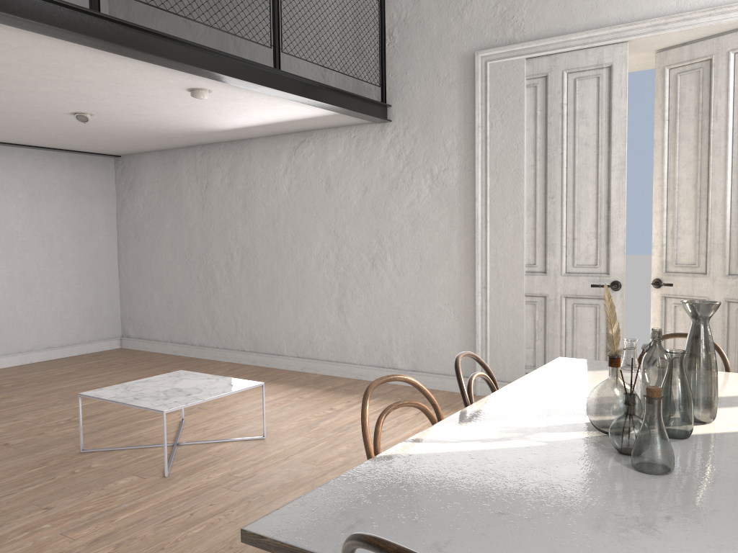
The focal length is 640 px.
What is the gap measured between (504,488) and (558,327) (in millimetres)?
3870

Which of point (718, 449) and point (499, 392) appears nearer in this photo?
point (718, 449)

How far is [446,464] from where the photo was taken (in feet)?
5.52

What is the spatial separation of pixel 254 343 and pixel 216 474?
3318 mm

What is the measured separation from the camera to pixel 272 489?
3520 mm

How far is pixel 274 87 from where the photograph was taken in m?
4.55

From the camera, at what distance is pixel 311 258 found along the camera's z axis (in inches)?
257

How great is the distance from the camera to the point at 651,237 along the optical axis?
1699 inches

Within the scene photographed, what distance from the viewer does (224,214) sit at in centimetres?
716

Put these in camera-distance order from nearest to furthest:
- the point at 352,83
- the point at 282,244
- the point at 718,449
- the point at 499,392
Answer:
the point at 718,449 < the point at 499,392 < the point at 352,83 < the point at 282,244

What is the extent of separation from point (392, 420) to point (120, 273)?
4.95 m

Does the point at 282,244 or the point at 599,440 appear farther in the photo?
the point at 282,244

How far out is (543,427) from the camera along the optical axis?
2.00 metres

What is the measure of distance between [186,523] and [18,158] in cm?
567

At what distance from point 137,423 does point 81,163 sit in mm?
4276

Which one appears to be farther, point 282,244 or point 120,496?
point 282,244

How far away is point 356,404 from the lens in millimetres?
5316

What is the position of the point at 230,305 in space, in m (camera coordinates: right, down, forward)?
(-1.55, 0.27, 7.20)

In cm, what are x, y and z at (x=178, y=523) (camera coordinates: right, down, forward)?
(-93, 118, 312)

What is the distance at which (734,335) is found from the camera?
464 centimetres

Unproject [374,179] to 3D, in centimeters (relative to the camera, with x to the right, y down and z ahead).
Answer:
(5, -97, 604)

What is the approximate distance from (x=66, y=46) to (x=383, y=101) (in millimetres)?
2911

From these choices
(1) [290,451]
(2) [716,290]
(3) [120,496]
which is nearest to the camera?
(3) [120,496]
